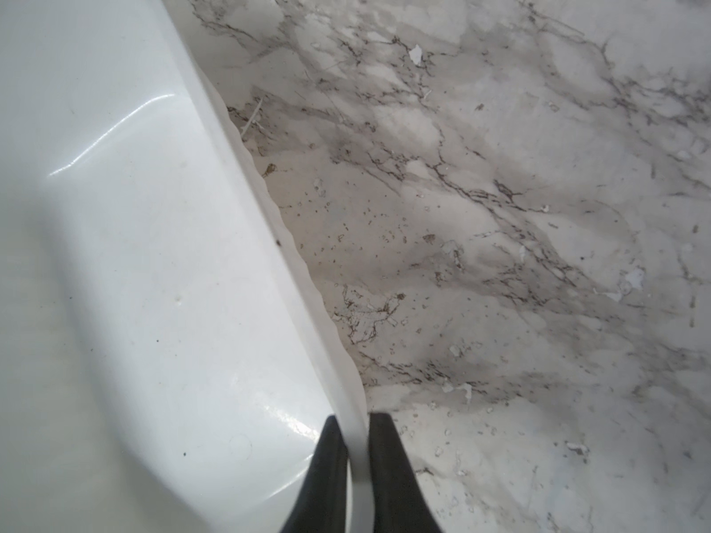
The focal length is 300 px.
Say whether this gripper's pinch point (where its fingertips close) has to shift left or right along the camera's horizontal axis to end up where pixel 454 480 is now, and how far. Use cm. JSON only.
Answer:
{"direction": "right", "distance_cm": 5.1}

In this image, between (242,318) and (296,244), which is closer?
(242,318)

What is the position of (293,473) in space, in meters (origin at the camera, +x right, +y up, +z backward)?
(-0.030, -0.092, -0.141)

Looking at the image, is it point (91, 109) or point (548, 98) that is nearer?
point (91, 109)

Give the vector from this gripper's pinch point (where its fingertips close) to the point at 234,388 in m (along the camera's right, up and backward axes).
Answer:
(-0.059, -0.007, -0.052)

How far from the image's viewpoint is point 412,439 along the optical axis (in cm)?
15.6

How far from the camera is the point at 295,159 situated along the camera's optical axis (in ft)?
0.597

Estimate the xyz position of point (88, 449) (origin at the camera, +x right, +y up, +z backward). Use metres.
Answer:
(-0.128, -0.082, -0.141)

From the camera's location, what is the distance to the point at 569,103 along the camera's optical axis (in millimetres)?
179

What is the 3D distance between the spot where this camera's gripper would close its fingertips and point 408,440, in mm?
75

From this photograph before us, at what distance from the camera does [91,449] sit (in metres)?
0.142

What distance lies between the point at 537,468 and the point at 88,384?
0.761 ft

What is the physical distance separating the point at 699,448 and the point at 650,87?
0.186 metres

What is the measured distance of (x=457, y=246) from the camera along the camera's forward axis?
6.67 inches

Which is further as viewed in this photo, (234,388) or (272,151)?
(272,151)

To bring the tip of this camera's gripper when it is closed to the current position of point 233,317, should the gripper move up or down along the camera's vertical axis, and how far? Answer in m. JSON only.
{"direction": "up", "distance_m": 0.025}

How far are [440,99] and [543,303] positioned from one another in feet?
0.413

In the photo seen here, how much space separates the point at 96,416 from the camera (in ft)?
0.483

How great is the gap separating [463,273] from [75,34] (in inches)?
8.42

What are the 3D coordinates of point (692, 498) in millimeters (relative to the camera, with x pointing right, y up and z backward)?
(163, -105, -148)

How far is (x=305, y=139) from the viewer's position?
7.22 inches

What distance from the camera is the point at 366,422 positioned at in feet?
0.277

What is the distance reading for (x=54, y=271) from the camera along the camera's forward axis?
162 millimetres

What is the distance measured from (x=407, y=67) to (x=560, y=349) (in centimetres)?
17.7

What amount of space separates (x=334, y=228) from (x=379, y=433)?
0.114m
